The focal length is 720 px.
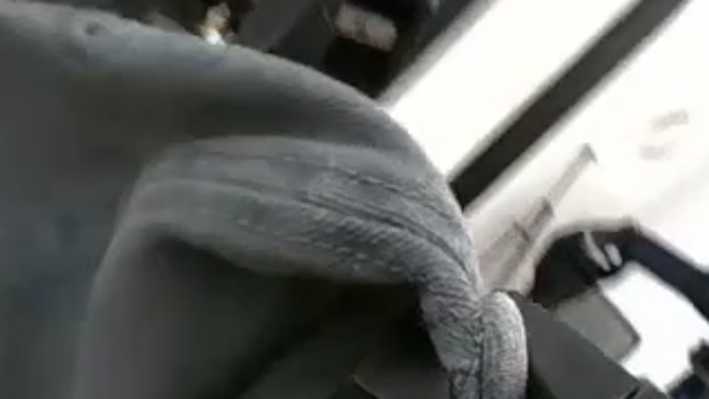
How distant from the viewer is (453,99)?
142.99 inches

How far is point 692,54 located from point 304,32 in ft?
11.976

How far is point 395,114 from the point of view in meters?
3.715

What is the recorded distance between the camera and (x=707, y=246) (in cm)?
350.0

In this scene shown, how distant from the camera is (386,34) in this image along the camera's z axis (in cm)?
28.6

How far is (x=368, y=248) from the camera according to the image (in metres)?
0.093

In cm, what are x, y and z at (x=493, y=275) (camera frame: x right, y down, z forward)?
(75.7, 40.9, 389.4)

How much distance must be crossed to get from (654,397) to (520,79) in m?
3.607

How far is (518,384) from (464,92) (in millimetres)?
3624

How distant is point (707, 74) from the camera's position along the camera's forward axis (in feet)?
11.325

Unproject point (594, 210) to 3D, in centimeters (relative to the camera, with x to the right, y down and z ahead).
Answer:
(123.7, 5.7, 368.2)

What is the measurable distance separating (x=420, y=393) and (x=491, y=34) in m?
3.670

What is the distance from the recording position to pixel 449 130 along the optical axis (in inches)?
143.07

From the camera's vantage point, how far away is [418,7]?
0.276m

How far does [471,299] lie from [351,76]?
22.2 cm

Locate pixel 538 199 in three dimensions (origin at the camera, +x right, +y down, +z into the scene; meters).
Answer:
(0.971, 0.000, 3.776)

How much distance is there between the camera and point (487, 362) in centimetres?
8.2
